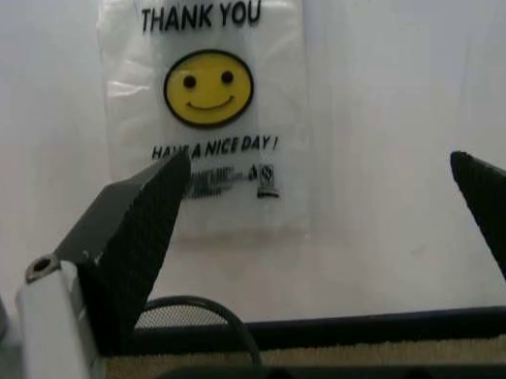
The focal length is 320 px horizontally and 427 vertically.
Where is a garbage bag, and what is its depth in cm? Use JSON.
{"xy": [207, 94], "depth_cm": 48.2}
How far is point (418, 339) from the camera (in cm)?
61.4
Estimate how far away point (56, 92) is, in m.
0.516
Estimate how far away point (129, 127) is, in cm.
50.0
